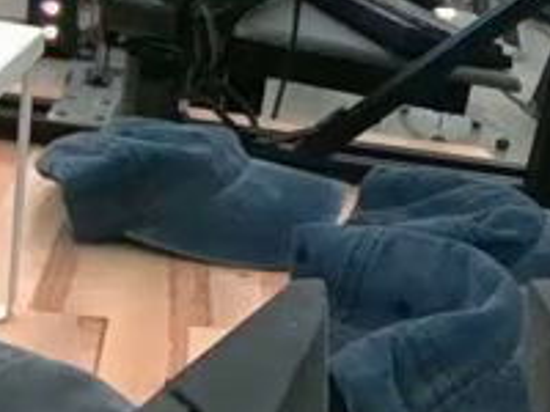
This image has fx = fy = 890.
**I'm trying to figure out if the point at (45, 229) or the point at (356, 45) is closer to the camera. Which?**
point at (45, 229)

**I'm trying to figure out if the point at (545, 92) or the point at (353, 391) is closer to the camera. Which?**
point at (353, 391)

**I'm trying to figure out if the point at (158, 243) or the point at (501, 292) is closer to the camera. Which?**
point at (501, 292)

**What's the z-distance of the point at (521, 234) from the camera (cm)? Roughly is fine.**
48

**What's the spatial distance between the point at (45, 229) and the point at (353, 391) (cm)? Roughly is fine.**
24

